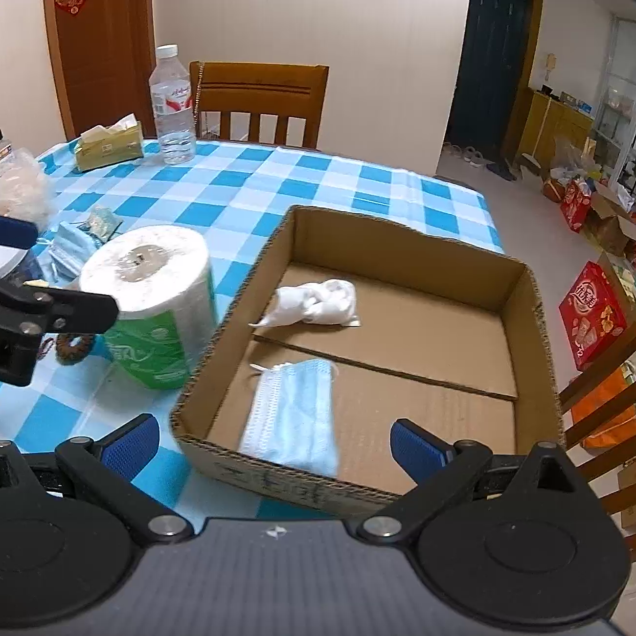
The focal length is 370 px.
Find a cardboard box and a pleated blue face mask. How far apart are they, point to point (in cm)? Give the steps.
Cardboard box: pixel (450, 347), depth ≈ 31.5 cm
Pleated blue face mask: pixel (289, 429), depth ≈ 21.4 cm
Difference in the image plane ≈ 16.1 cm
Depth difference = 31.5 - 21.4 = 10.1 cm
Distance = √(difference in the image plane² + depth difference²) = √(16.1² + 10.1²) = 19.0 cm
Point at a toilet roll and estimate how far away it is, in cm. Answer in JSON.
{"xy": [156, 272], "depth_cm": 24.6}
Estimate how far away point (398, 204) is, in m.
0.510
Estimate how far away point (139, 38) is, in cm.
155.1
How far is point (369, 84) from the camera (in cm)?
163.2
